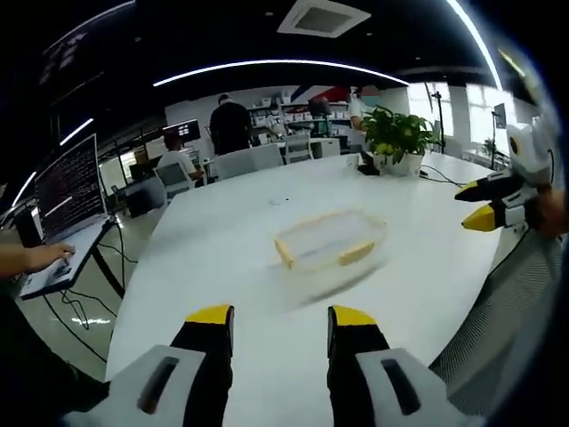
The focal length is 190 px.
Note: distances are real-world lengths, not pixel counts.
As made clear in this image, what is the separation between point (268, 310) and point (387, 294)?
18.2 cm

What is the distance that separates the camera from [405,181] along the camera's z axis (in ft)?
2.166

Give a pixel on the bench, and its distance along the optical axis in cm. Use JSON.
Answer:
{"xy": [222, 258], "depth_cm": 38.9}

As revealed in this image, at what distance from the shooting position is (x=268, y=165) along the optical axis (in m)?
1.236

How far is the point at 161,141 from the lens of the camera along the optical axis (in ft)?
14.378

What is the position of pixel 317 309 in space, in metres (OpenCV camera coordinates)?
(0.052, 0.127, 0.244)

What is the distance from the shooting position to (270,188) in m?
0.789

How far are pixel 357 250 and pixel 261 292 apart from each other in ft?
0.537

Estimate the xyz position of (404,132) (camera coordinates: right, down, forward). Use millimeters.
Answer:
(522, -367, 602)

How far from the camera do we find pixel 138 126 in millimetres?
4010

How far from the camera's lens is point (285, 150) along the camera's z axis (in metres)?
3.082

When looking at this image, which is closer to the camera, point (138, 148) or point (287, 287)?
point (287, 287)

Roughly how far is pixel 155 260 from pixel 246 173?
893mm

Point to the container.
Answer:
(327, 243)

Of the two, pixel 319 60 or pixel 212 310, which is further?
pixel 319 60

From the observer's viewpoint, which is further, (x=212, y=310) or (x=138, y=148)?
(x=138, y=148)

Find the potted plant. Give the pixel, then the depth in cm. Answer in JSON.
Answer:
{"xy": [397, 138], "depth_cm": 63.7}

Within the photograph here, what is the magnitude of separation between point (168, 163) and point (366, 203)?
7.761ft

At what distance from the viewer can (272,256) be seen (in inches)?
14.65

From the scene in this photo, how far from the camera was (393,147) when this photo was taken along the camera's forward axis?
646 mm
